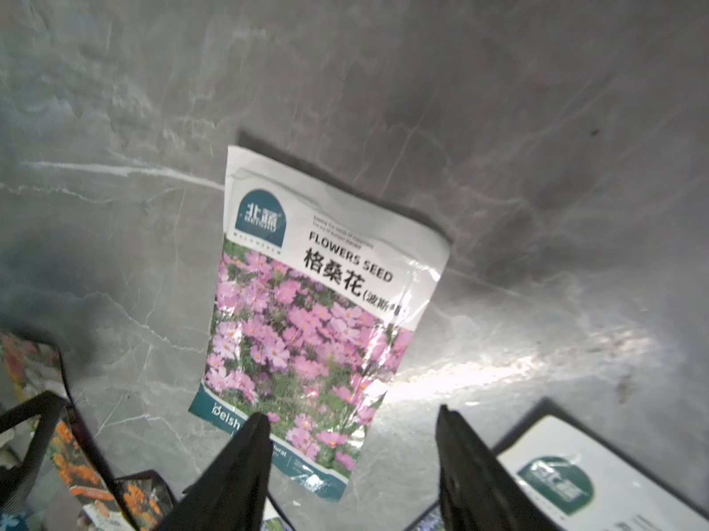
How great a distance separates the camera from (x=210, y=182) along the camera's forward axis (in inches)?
6.23

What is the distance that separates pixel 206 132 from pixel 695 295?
20.8 centimetres

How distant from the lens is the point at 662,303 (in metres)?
0.107

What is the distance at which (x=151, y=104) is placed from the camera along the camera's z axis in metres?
0.158

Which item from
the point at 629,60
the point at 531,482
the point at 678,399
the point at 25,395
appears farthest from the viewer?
the point at 25,395

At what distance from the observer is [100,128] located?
0.577 feet

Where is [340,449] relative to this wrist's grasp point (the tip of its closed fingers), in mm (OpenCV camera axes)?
(-9, 47, 74)

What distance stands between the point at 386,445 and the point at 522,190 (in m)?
0.137

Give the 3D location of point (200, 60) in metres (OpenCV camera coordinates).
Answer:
(-0.075, -0.093, 0.140)

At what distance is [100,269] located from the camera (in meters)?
0.215

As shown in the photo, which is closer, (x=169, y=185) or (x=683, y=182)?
(x=683, y=182)

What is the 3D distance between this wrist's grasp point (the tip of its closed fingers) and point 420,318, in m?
0.058

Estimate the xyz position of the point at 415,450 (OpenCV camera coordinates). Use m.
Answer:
(0.032, 0.091, 0.160)

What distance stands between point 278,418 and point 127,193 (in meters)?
0.163

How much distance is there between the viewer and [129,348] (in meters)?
0.230

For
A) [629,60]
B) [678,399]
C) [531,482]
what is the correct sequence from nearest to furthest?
[629,60] < [678,399] < [531,482]

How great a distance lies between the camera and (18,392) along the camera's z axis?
0.334 metres

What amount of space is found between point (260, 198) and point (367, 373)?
0.316 feet

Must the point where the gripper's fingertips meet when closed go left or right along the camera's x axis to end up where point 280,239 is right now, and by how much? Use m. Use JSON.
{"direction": "left", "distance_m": 0.038}

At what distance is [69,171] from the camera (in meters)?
0.197

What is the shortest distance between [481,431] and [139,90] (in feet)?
0.794

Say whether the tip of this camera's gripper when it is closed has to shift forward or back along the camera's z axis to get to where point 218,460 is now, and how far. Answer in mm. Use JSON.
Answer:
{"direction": "back", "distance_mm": 25}

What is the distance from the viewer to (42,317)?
26.9 centimetres

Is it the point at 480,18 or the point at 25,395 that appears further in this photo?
the point at 25,395

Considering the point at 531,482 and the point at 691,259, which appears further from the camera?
the point at 531,482

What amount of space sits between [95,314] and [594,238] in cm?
32.6

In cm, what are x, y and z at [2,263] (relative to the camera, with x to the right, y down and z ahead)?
(-33.6, -0.2, 26.8)
